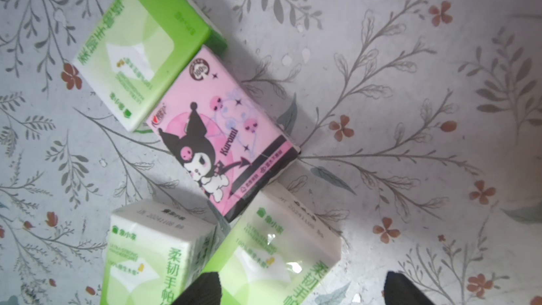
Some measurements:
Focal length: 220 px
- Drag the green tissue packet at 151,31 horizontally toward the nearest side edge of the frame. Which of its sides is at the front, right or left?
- left
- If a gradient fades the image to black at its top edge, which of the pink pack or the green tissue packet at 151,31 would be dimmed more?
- the green tissue packet
